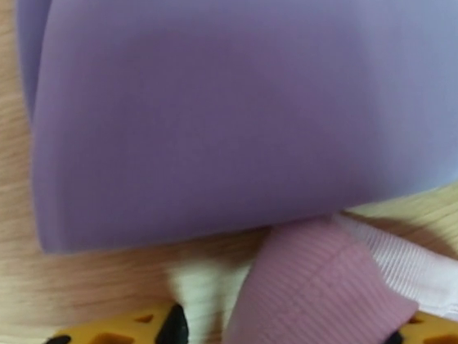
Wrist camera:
How far in front of the tool tip does the mauve garment near (240, 61) sit along the gripper's axis, ignoring sideways offset? Answer: 0.3 inches
I want to know the distance between the gripper fingertips and the cloth near (333, 282). Answer: 1.1 inches
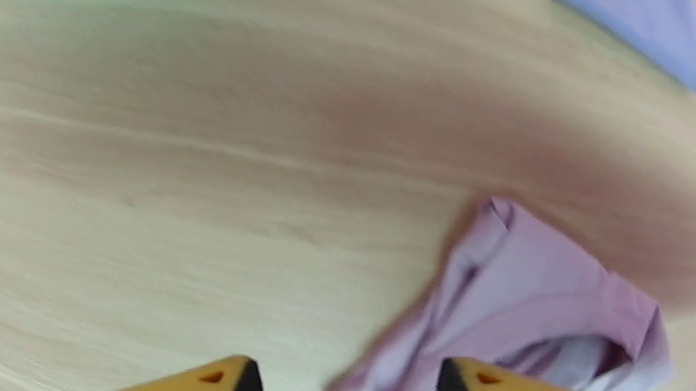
How far in front of the tool tip does the cloth near (521, 301) sit along the gripper's axis, ignoring sideways offset? Answer: 4.3 inches
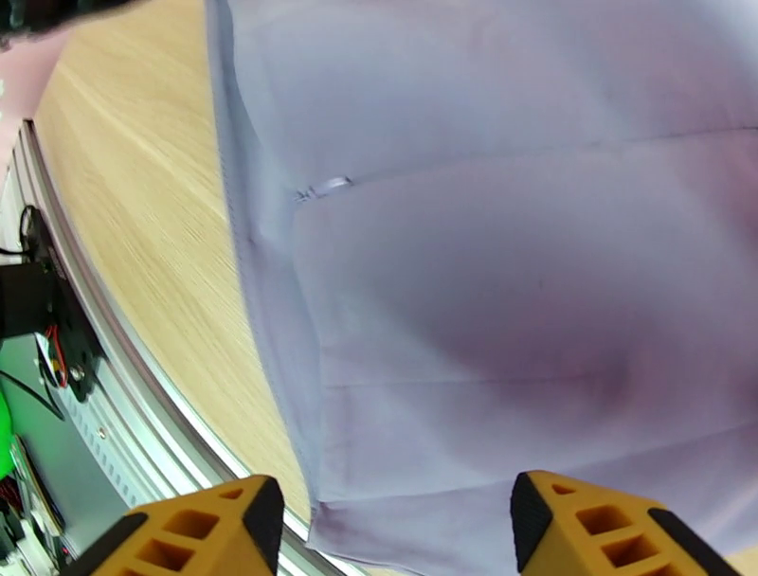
How far in front of the tool tip does the mauve garment near (519, 291) sit along the gripper's axis, ignoring sideways offset? Answer: 2.6 inches
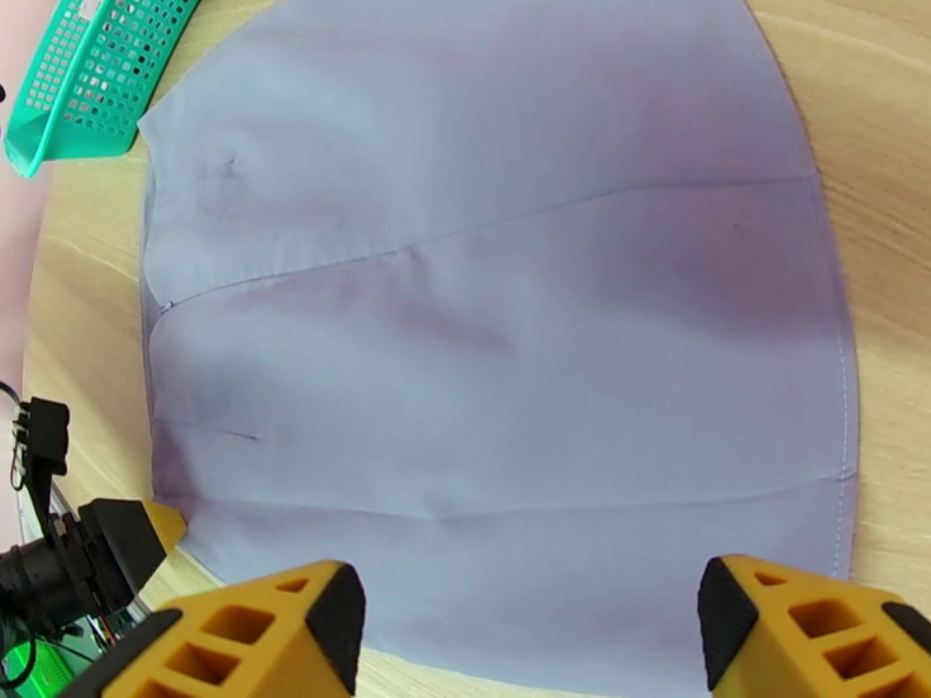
How far in front of the tool tip does the grey-lavender garment near (498, 329) sit along the gripper's axis, ignoring sideways offset? Answer: 5.6 inches
